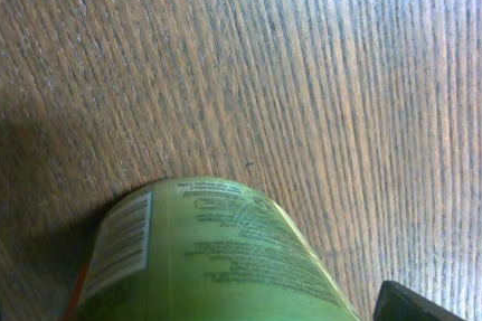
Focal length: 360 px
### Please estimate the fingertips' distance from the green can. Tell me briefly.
1.7 in.

